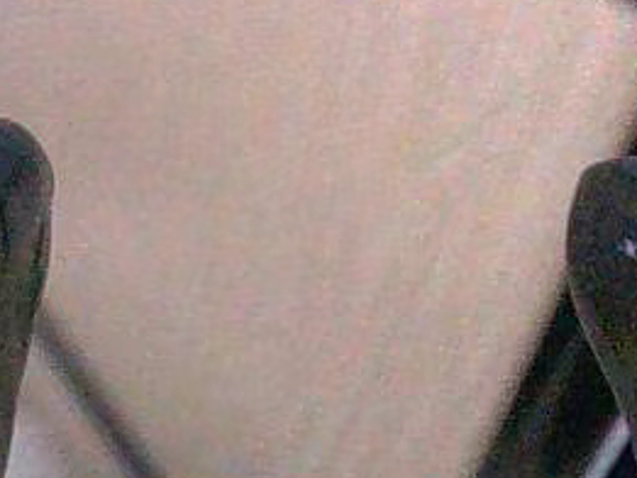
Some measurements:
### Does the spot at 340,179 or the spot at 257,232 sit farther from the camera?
The spot at 257,232

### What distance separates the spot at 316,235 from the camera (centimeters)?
Approximately 49.9 cm

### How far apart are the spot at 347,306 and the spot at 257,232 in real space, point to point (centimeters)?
Approximately 7.1 cm

